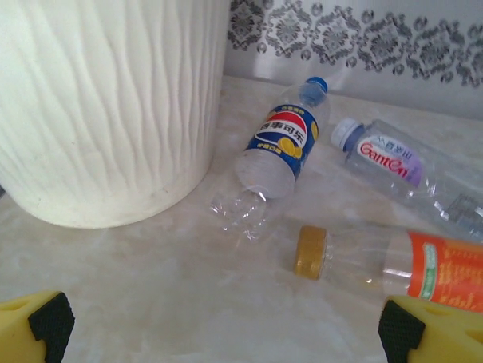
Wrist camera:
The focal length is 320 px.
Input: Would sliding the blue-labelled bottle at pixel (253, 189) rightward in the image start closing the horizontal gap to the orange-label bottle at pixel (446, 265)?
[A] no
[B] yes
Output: B
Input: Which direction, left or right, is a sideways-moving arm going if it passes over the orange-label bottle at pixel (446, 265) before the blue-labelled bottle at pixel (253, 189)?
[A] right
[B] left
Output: B
